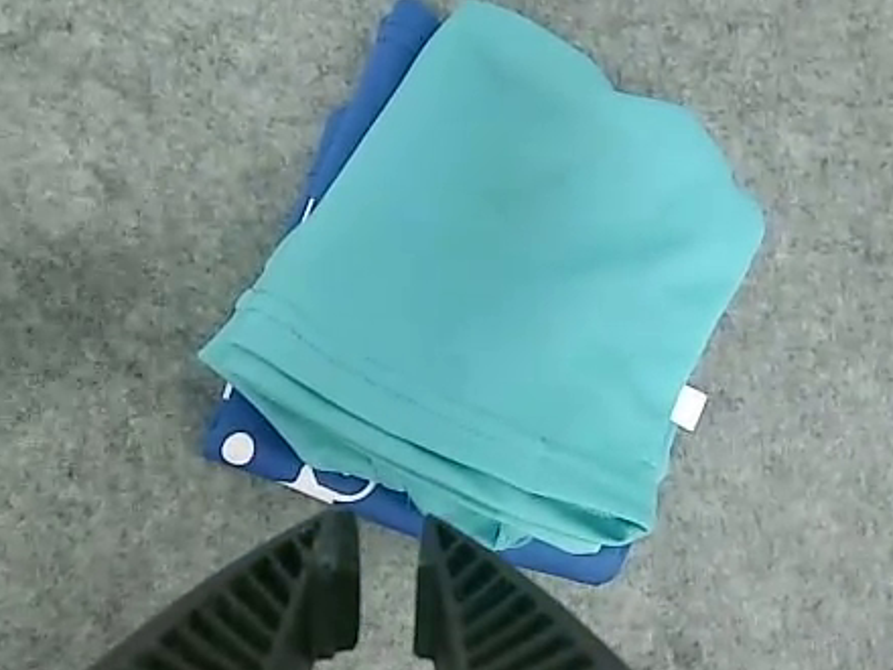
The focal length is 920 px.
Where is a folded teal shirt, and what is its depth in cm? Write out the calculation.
Location: (514, 309)
Edge pixels: (390, 526), (583, 54)
Size in pixels = √((583 - 390)² + (526 - 54)²) = 510 px
Actual size ≈ 17.1 cm
Distance = focal length · actual size / size in pixels = 920 · 17.1 / 510 = 30.8 cm
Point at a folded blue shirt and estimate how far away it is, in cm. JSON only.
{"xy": [254, 439], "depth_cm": 28.9}
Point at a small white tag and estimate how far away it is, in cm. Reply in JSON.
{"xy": [687, 409], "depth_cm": 30.9}
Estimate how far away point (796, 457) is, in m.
0.375
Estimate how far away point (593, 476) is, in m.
0.283
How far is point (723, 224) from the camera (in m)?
0.315
